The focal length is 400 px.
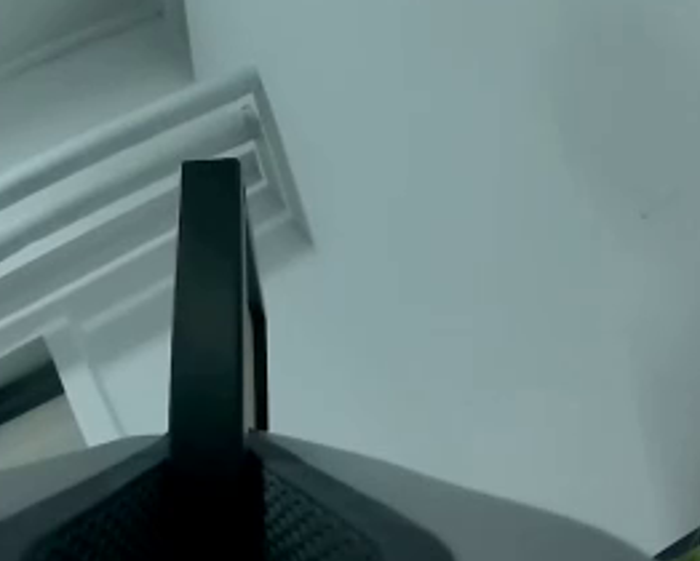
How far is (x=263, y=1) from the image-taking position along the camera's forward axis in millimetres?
889

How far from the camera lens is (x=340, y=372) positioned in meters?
1.402

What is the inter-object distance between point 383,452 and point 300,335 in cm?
48.0

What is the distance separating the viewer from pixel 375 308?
1.344m

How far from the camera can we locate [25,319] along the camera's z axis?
3.774 ft

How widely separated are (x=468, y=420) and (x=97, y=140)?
1.334 m

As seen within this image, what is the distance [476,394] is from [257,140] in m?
1.099

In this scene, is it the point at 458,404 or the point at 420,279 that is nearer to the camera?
the point at 420,279

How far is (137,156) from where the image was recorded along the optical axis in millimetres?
1133

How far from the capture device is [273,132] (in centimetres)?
126.9

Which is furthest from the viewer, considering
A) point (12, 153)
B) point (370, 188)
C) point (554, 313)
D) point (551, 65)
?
point (12, 153)

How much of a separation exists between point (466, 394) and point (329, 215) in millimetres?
655

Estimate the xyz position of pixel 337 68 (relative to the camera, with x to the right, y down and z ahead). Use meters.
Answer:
(-0.007, -0.474, 0.849)

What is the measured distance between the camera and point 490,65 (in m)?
0.584

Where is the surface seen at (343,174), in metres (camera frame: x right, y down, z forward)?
(-0.011, -0.284, 1.088)

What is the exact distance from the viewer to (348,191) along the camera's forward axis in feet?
3.658

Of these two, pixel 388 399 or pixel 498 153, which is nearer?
pixel 498 153

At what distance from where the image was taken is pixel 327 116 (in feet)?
3.244

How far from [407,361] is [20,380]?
4.924 ft

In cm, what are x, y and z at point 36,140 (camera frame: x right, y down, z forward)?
(-133.8, -60.5, 132.3)

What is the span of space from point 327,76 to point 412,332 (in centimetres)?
74.5

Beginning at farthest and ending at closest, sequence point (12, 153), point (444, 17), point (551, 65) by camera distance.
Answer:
point (12, 153) > point (444, 17) > point (551, 65)

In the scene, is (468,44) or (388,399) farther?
(388,399)
